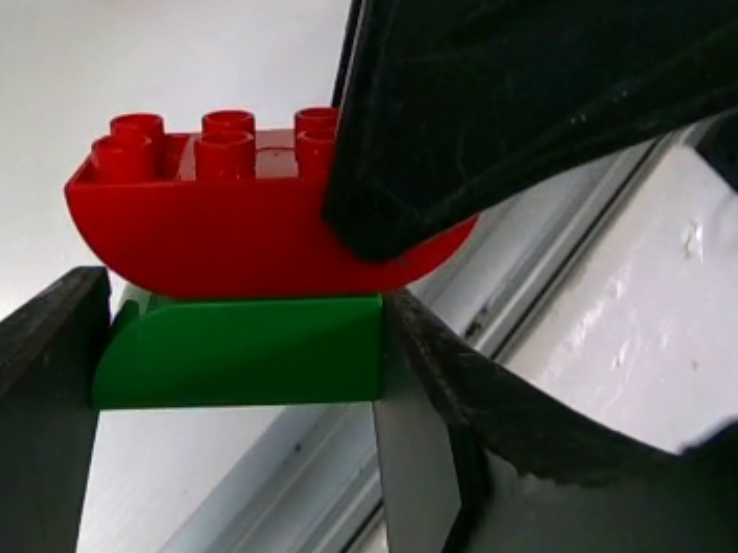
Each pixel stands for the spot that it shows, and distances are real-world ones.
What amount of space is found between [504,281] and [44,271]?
0.225m

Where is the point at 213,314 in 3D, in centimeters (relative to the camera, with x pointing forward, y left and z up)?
(12.7, 2.4, -0.6)

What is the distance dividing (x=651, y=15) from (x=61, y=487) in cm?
9.9

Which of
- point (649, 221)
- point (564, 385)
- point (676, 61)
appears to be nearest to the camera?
point (676, 61)

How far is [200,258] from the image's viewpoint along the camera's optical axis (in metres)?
0.122

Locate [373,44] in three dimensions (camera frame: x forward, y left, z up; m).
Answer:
(0.100, 0.000, 0.029)

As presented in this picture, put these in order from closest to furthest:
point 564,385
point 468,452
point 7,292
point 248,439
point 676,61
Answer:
point 468,452
point 676,61
point 7,292
point 248,439
point 564,385

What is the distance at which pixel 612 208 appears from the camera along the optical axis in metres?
0.454

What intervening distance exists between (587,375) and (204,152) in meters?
0.336

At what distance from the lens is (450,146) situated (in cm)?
10.8

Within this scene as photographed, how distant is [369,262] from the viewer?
120mm

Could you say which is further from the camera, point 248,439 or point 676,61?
point 248,439

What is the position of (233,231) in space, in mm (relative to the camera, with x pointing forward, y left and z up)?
(121, 20, 7)

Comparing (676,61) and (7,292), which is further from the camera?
(7,292)

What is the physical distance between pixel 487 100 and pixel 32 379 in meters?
0.067

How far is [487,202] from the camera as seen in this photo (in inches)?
4.46

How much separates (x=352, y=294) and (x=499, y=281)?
307 mm

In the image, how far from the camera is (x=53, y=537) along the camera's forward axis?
11.2cm

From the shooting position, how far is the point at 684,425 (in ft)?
1.446

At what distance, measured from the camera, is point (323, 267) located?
12.5 centimetres

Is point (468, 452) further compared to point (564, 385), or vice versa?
point (564, 385)

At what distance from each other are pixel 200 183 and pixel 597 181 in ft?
1.217

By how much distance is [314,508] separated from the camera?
1.257 ft
